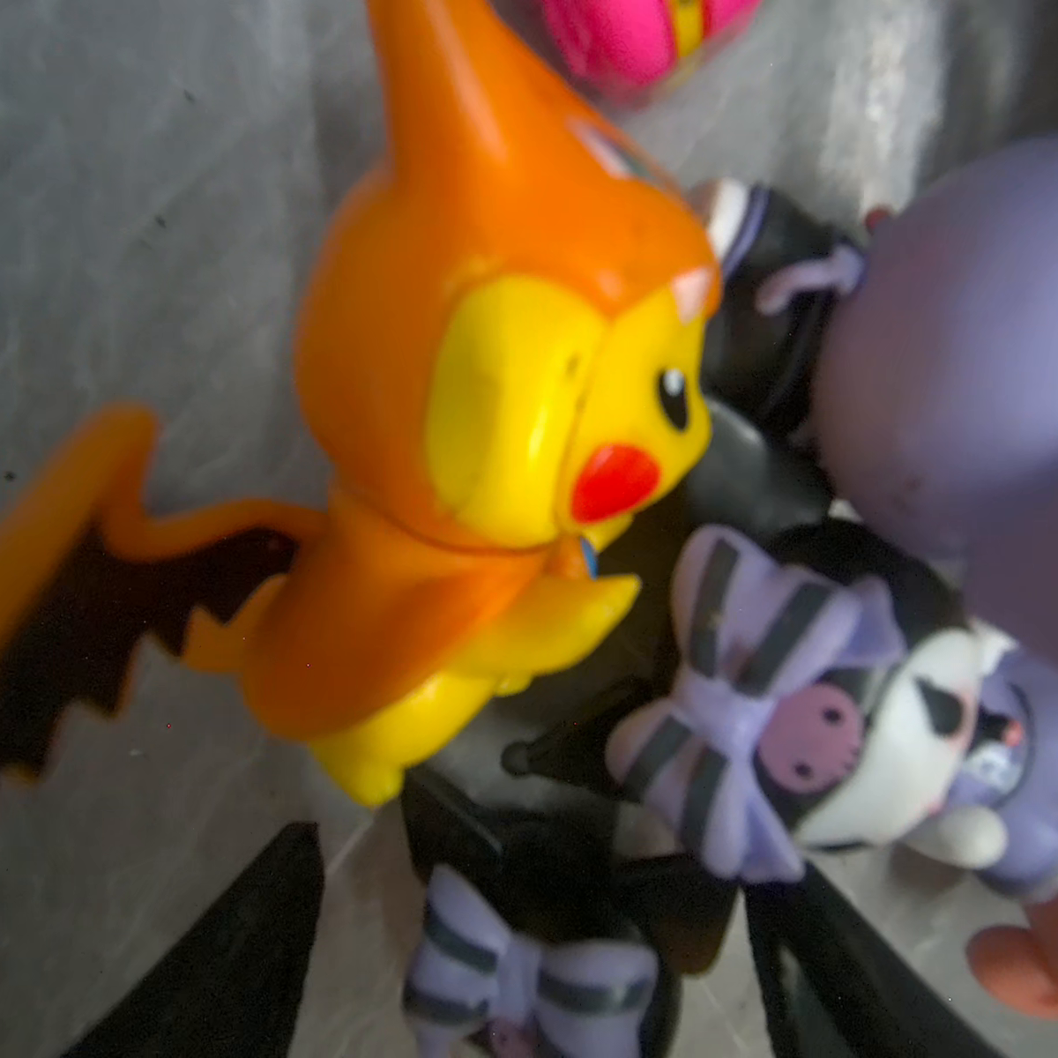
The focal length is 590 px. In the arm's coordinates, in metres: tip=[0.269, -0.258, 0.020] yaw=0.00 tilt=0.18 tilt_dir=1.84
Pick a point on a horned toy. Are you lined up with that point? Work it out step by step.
Horned toy: at (515, 972)
Going straight down, the gripper lands at: (536, 854)
Error right in the image: about -0.002 m
Error up in the image: about 0.004 m
Image right, in the arm's axes = (cos(yaw), sin(yaw)) = (cos(0.00), sin(0.00)) = (1.000, 0.000)
Image up, in the arm's axes = (-sin(yaw), cos(yaw)) = (0.000, 1.000)
Move = error right * image right + error up * image up = -0.002 * (1.000, 0.000) + 0.004 * (0.000, 1.000) = (-0.002, 0.004) m
Target = tip + move = (0.269, -0.258) + (-0.002, 0.004) = (0.267, -0.254) m
Distance to move = sqrt((-0.002)^2 + 0.004^2) = 0.004 m
Lined up (within 0.02 m)? 0.004 < 0.02, so yes
